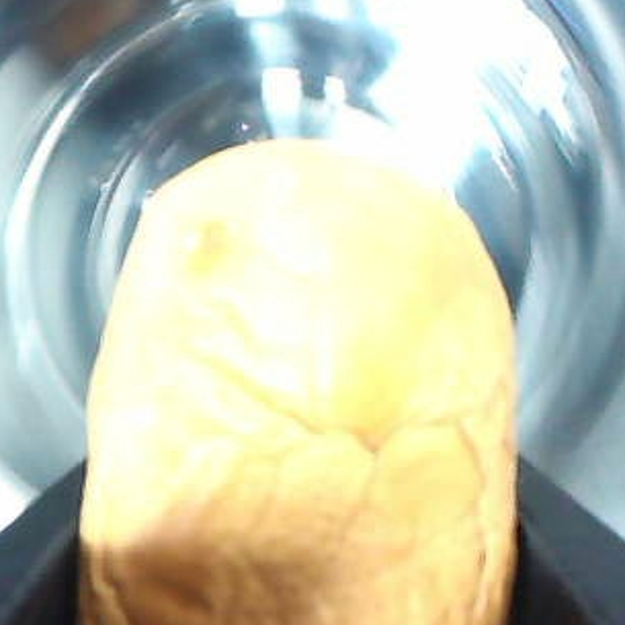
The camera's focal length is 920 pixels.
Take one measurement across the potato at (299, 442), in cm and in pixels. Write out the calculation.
Physical size ≈ 4.6 cm
Endpoints: (87, 442), (515, 442)
Size in the image = 515 - 87 = 428 px
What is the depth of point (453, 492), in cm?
9.2
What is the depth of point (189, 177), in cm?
11.0
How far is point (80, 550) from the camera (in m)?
0.098
